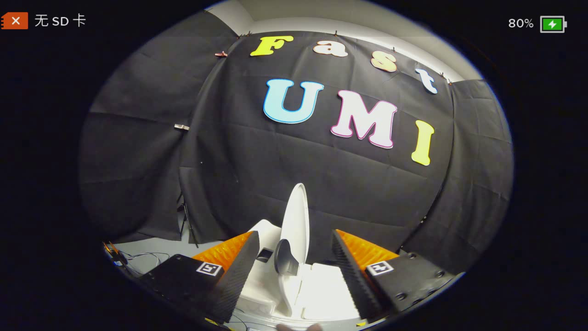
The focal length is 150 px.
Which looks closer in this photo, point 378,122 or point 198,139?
point 378,122

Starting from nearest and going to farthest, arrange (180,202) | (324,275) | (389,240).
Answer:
(324,275) → (389,240) → (180,202)

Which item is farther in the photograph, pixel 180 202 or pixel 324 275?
pixel 180 202

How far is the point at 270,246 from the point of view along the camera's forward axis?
0.39m

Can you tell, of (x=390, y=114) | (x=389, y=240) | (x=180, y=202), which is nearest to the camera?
(x=390, y=114)

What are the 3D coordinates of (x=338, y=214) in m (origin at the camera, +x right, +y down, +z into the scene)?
(0.223, 0.273, 0.779)

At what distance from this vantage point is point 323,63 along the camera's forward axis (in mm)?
694

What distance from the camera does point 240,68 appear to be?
0.74m

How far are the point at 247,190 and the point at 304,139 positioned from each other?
457 mm

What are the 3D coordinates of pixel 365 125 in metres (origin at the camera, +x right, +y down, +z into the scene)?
(0.361, -0.282, 0.715)

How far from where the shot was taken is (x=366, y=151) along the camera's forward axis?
2.391 ft

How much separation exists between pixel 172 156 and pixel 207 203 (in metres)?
0.45

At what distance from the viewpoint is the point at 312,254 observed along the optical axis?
840 mm

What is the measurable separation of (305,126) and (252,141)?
0.990 feet

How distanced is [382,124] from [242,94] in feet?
2.76

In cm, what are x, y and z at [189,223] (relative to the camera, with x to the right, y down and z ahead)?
(-81.6, 44.1, 84.4)

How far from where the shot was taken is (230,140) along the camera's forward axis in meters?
0.80

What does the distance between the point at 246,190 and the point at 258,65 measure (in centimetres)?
94.0

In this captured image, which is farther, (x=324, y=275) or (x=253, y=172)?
(x=253, y=172)

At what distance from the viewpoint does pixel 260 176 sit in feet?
2.65

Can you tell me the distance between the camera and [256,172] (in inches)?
31.77

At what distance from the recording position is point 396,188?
0.73 m

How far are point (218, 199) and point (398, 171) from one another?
112.0 cm
